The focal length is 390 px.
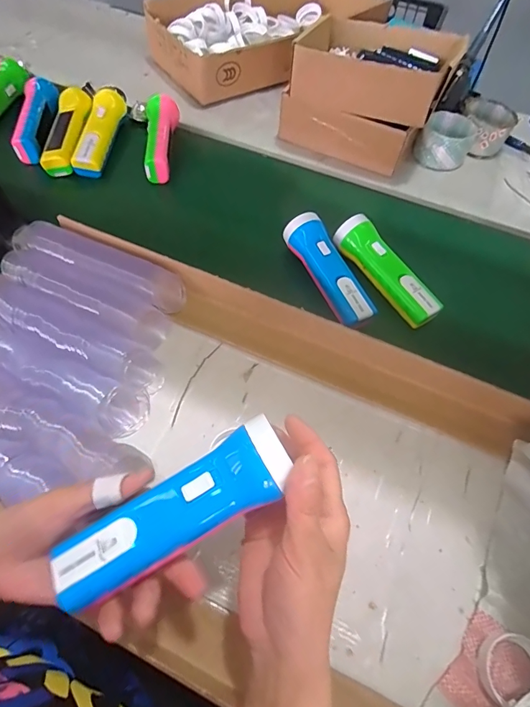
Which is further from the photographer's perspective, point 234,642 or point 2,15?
point 2,15

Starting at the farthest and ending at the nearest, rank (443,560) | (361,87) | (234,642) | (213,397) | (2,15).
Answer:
(2,15) > (361,87) > (213,397) > (443,560) > (234,642)

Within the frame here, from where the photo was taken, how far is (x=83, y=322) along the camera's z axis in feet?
1.413

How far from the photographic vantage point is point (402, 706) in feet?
1.004

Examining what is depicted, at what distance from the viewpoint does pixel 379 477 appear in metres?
0.394

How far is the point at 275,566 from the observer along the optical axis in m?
0.227

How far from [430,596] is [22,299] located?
0.507 m

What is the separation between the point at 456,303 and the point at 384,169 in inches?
9.36

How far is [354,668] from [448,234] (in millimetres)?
548

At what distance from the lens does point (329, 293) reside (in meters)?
0.485

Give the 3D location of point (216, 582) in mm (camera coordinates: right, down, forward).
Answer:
(-42, 197, 335)

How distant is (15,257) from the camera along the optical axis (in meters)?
0.459

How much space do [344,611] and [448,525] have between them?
0.124 m

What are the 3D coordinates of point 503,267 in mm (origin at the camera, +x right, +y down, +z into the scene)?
(329, -118, 548)

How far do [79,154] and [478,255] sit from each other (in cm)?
59.8

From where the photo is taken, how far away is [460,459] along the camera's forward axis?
0.399 meters

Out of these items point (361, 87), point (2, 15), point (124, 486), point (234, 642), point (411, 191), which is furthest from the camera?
point (2, 15)

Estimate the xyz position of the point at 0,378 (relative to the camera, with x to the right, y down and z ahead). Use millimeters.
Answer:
(-266, 25, 392)

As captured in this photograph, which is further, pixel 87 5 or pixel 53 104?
pixel 87 5

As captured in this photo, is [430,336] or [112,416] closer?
[112,416]

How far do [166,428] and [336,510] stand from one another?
22.2 cm

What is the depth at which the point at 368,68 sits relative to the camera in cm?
52.3

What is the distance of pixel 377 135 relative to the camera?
0.582 meters
